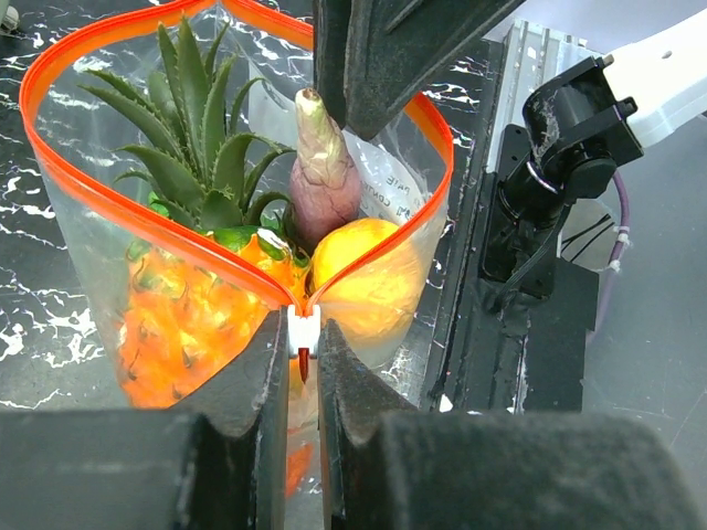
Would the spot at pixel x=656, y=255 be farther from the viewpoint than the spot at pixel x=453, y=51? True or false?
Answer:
True.
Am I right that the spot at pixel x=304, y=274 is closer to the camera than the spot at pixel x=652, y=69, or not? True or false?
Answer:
True.
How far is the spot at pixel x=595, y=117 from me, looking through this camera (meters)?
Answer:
0.367 m.
